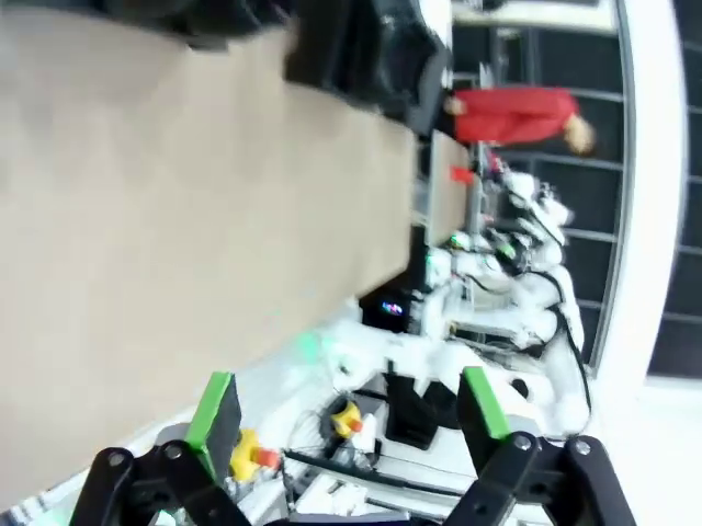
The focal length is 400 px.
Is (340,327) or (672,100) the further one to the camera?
(672,100)

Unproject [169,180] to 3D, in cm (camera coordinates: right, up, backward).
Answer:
(-18.4, 9.1, -37.0)

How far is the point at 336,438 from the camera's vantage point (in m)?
1.180

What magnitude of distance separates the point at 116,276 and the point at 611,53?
16.359 ft

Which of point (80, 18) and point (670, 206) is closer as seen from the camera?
point (80, 18)

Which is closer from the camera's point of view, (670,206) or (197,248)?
(197,248)

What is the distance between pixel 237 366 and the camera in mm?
506

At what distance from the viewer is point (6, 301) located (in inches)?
8.70

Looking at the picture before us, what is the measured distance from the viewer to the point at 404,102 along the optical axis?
572 millimetres

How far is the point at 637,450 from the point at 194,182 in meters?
4.015

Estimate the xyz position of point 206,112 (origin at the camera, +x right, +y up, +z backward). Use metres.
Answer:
(-0.159, 0.175, -0.400)

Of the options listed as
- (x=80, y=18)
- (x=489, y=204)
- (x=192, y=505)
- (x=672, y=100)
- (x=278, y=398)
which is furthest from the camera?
(x=489, y=204)

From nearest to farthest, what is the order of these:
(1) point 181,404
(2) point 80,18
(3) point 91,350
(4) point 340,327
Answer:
(2) point 80,18 < (3) point 91,350 < (1) point 181,404 < (4) point 340,327

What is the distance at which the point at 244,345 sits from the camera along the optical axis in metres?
0.518

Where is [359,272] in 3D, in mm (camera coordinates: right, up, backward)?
(20, -6, -861)

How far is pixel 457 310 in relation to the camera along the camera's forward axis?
3.250 meters

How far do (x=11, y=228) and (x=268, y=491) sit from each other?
29.89 inches

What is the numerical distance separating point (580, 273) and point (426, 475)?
298.3cm

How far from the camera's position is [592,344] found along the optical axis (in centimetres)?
424.1

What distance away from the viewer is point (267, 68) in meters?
0.479

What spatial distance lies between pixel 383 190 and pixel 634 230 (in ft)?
13.015

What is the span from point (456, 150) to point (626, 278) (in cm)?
280.5

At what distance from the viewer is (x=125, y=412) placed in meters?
0.338
